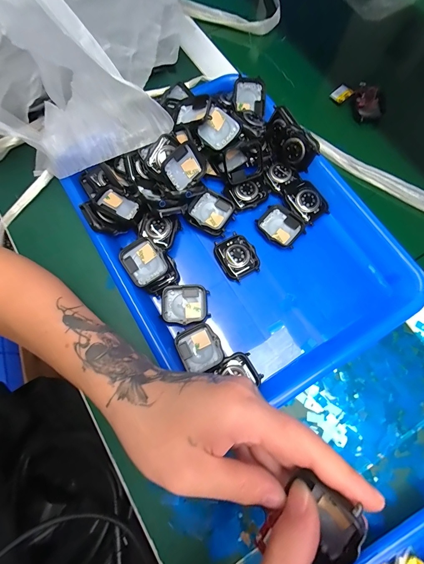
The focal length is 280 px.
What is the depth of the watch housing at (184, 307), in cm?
28.0
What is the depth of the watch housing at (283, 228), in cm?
30.0
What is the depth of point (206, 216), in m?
0.291
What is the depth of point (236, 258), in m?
0.285
